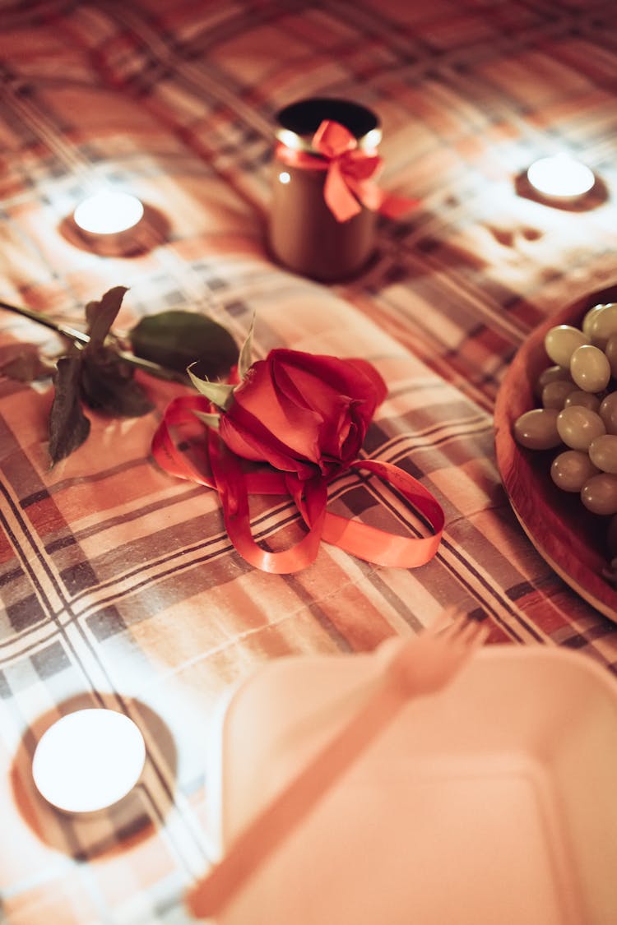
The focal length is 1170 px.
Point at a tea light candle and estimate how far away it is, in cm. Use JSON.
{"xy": [88, 760], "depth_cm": 39.2}
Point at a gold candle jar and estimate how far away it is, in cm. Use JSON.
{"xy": [306, 196], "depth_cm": 56.7}
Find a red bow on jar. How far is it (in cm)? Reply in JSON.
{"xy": [346, 173], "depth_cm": 54.8}
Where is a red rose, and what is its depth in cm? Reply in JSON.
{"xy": [303, 412], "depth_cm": 42.5}
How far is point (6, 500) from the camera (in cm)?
46.7
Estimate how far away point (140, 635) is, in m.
0.428
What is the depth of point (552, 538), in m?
0.437
